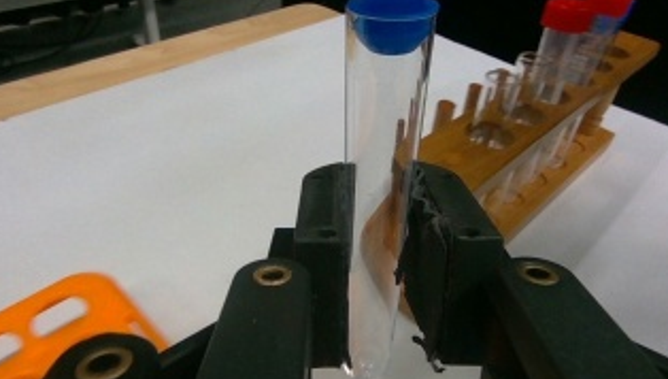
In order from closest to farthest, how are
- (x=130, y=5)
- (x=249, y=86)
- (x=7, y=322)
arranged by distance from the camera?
(x=7, y=322)
(x=249, y=86)
(x=130, y=5)

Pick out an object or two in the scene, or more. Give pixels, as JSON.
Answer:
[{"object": "wooden rack", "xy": [532, 160]}]

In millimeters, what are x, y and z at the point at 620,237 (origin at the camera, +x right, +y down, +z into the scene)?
(179, 30, 287)

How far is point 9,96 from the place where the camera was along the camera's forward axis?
390mm

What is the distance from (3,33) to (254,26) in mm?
1760

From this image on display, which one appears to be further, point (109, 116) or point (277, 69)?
point (277, 69)

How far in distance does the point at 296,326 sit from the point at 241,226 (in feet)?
0.705

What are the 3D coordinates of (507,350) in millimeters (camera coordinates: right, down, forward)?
(27, 25, 71)

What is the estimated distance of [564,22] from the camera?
8.21 inches

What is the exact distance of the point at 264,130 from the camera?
0.346 m

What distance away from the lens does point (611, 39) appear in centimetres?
24.8

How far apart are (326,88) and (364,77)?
1.134ft

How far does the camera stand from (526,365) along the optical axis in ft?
0.200

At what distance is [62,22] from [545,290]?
2268 millimetres

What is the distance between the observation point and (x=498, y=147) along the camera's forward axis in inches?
7.91

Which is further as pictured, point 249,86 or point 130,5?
point 130,5

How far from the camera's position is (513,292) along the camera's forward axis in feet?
0.221

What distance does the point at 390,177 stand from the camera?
74 mm
